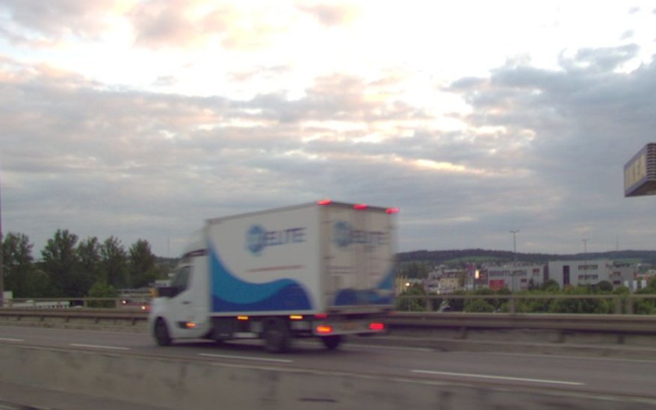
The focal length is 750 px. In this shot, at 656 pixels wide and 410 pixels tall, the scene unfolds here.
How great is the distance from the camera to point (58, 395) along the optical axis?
10.3 metres

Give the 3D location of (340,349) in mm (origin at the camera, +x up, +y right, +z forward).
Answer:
(-2787, 255, 14662)

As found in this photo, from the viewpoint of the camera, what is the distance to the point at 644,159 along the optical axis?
62483mm

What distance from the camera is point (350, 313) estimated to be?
1422 cm

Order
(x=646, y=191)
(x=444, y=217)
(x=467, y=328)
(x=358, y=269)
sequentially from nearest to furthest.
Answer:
(x=358, y=269) → (x=444, y=217) → (x=467, y=328) → (x=646, y=191)

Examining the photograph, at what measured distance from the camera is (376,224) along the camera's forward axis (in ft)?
45.7

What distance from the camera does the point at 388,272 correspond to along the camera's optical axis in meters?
14.0

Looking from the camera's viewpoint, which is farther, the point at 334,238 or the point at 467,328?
the point at 467,328

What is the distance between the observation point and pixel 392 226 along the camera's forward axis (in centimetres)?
1424

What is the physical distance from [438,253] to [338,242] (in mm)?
2214

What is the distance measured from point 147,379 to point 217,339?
8172 mm

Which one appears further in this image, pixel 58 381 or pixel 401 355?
pixel 401 355

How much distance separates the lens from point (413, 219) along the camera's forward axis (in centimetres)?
1472

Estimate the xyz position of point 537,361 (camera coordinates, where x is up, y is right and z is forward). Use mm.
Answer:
(-2836, 3938, 13557)

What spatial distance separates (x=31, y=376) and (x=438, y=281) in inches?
308

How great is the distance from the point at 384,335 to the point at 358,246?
1.76m

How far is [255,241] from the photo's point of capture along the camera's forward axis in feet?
53.8

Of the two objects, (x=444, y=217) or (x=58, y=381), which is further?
(x=444, y=217)

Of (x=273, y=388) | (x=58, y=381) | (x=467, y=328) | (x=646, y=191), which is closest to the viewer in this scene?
(x=273, y=388)

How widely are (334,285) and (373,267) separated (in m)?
1.08

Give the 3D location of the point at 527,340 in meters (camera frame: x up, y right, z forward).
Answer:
(-2.88, 4.38, 15.92)

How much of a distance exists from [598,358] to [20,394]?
391 inches

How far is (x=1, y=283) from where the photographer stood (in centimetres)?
5008
